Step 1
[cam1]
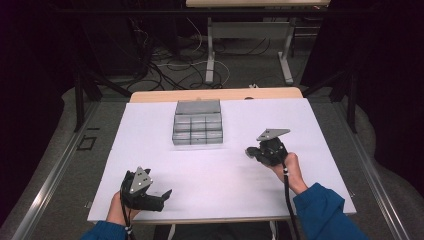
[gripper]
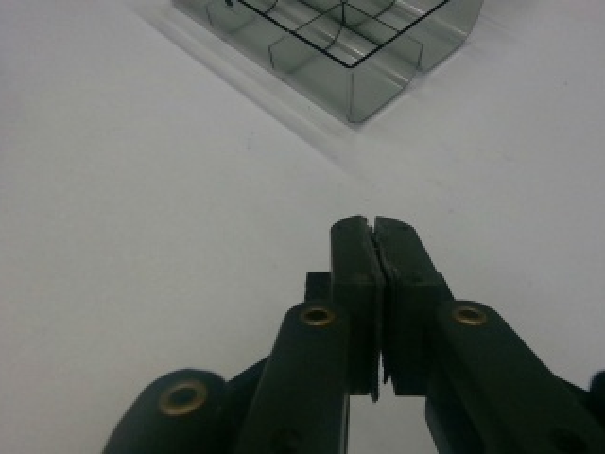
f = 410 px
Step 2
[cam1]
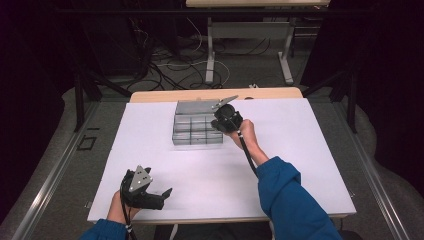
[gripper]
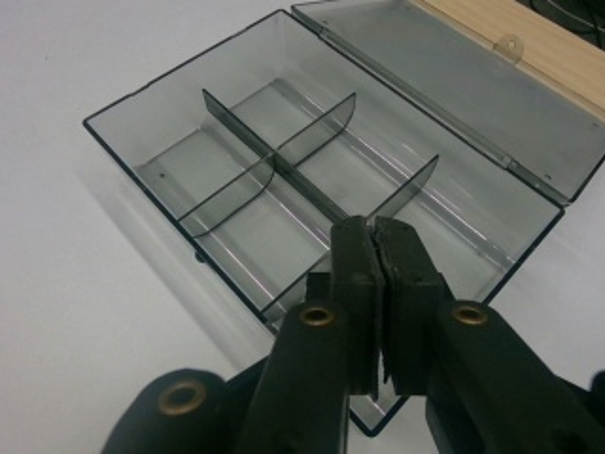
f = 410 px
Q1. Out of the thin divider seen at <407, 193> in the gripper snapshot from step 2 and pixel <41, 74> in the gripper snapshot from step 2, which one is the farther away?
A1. pixel <41, 74> in the gripper snapshot from step 2

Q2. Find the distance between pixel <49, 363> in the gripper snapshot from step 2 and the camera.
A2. ~0.188 m

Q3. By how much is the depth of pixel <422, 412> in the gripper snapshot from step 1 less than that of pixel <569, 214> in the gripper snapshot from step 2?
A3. 0.064 m

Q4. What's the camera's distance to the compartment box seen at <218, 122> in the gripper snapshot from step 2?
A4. ~0.249 m

